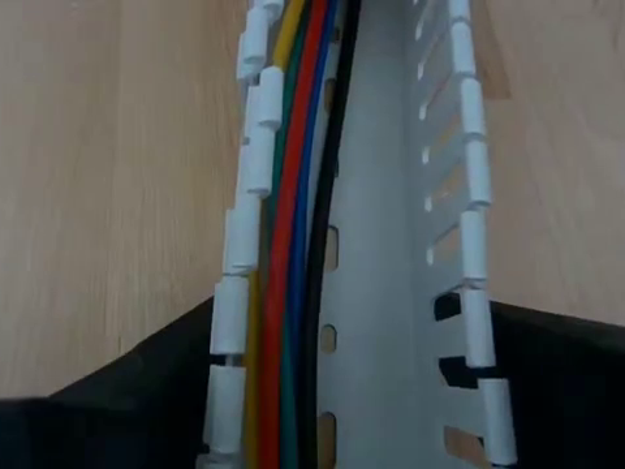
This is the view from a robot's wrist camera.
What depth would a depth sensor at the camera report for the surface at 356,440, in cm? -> The camera is 10.5 cm from the surface at 356,440.
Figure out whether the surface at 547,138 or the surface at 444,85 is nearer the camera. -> The surface at 444,85.
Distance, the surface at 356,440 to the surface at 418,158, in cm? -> Approximately 7.6 cm.
